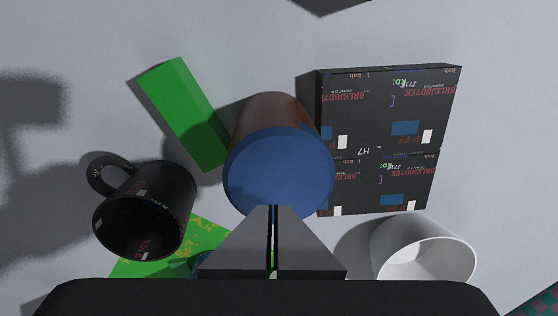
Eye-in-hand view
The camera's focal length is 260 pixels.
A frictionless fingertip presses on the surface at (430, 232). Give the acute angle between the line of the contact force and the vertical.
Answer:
around 80°
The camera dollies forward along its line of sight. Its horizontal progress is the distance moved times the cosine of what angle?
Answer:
around 64°
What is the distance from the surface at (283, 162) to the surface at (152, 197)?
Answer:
around 123 millimeters
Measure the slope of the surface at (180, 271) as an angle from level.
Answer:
around 0°
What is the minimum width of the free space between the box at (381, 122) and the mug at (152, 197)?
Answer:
around 130 millimeters
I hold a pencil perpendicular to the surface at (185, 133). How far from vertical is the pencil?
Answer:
around 0°
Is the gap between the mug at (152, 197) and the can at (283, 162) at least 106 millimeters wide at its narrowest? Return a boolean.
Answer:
false
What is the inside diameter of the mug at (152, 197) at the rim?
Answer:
around 70 millimeters
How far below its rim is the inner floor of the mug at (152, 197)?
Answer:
around 62 millimeters
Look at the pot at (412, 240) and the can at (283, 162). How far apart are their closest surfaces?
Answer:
around 142 millimeters
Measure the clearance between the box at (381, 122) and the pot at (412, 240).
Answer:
around 19 millimeters
